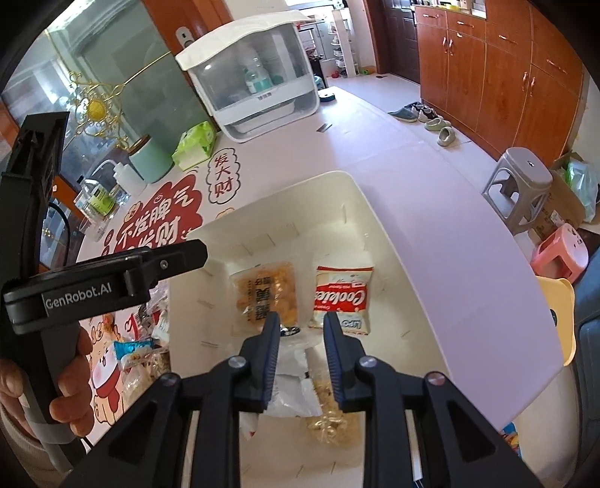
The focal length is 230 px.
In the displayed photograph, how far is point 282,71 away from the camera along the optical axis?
0.38 metres

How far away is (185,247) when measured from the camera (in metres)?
0.13

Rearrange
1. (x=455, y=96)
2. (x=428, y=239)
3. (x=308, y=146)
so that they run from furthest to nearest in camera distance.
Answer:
(x=455, y=96)
(x=308, y=146)
(x=428, y=239)

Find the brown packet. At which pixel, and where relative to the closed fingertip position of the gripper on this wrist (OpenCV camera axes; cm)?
(265, 292), offset (-4.0, 0.1, 11.9)

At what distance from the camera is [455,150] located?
124.3 cm

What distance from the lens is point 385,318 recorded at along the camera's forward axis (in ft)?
0.78

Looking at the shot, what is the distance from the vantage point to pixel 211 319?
0.29 metres

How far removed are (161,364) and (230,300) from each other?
5.50 inches

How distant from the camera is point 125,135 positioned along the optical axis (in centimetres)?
49.6

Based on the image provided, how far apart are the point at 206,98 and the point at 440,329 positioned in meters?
0.59

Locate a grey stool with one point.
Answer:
(521,183)

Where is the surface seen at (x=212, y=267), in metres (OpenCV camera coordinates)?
(-0.131, 0.013, 0.323)

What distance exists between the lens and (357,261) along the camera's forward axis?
0.28 m

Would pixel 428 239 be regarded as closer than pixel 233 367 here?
No

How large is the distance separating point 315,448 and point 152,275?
9.36 inches

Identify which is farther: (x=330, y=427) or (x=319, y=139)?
(x=319, y=139)

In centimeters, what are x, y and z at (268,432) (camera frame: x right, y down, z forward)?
(-3.8, 20.3, 21.0)

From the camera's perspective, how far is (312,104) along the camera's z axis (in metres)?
0.47

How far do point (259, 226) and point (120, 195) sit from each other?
25.48 inches
